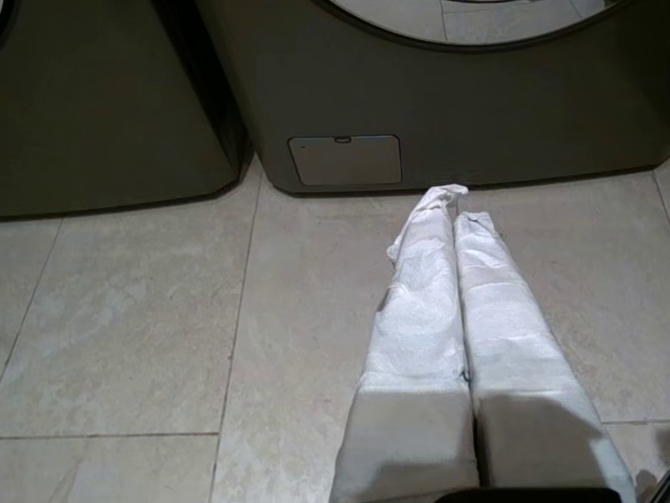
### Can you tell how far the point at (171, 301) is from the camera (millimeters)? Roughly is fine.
850 millimetres

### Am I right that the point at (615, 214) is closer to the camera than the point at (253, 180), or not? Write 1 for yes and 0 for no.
1

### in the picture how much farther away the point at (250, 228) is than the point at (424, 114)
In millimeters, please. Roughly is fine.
173 millimetres

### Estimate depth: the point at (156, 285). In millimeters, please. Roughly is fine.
869 millimetres

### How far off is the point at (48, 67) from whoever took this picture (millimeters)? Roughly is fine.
707 millimetres

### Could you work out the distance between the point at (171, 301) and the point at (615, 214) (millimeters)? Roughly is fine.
705 millimetres

